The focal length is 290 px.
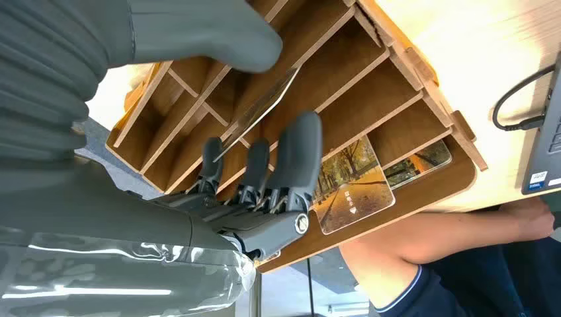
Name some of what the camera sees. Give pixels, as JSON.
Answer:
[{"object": "card", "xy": [260, 109]}]

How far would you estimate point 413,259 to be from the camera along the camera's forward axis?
1.301ft

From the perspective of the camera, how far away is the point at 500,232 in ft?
1.335

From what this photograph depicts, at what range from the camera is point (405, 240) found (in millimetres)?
399

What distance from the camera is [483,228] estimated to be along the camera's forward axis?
406mm

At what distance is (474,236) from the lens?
40.4 cm

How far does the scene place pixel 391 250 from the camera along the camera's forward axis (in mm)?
397
